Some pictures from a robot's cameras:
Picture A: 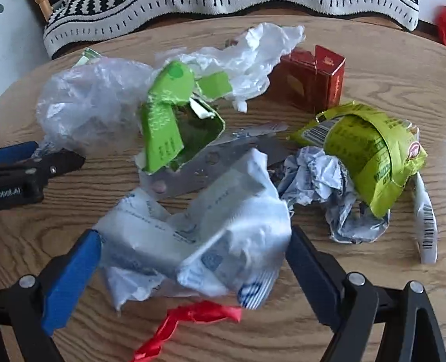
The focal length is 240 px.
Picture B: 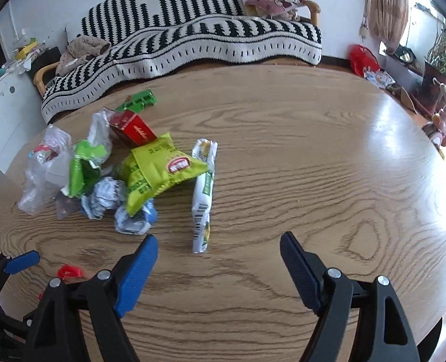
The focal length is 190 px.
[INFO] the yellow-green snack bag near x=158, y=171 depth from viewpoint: 15 cm
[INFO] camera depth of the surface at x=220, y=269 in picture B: 14 cm
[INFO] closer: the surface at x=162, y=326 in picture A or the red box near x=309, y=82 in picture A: the surface at x=162, y=326 in picture A
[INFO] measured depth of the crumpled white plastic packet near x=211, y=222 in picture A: 11 cm
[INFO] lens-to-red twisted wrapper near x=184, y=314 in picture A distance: 11 cm
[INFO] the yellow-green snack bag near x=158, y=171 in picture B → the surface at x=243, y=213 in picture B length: 8 cm
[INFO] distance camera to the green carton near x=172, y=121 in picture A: 10 cm
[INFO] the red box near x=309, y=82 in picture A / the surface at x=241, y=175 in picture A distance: 10 cm
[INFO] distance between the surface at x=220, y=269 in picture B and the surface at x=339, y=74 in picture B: 48 cm
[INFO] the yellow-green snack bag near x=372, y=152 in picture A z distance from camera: 12 cm
